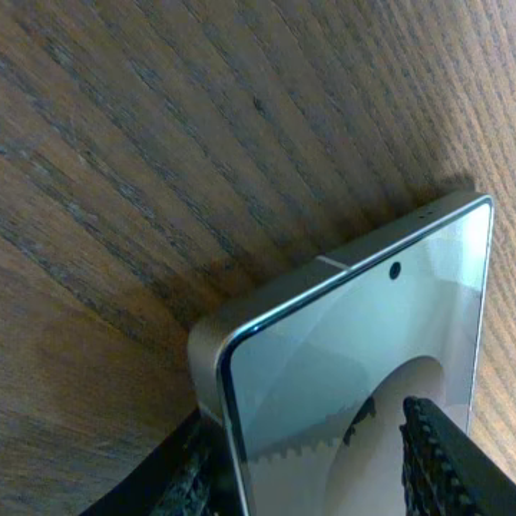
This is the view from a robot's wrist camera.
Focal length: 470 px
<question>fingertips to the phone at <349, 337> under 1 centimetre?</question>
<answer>no</answer>
